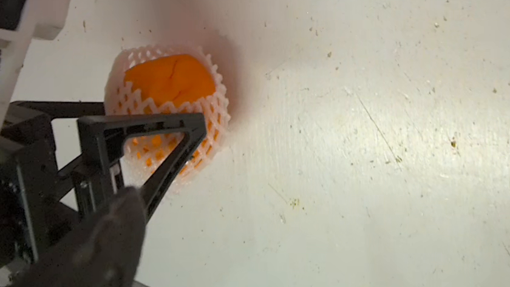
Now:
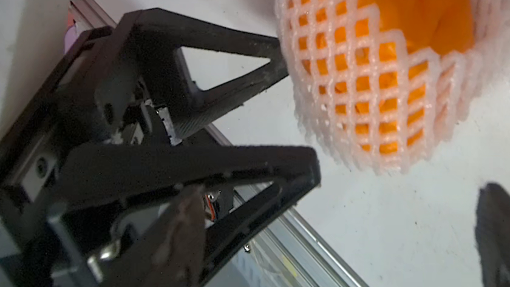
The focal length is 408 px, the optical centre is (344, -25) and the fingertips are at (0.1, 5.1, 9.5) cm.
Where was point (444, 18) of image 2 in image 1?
[184, 89]
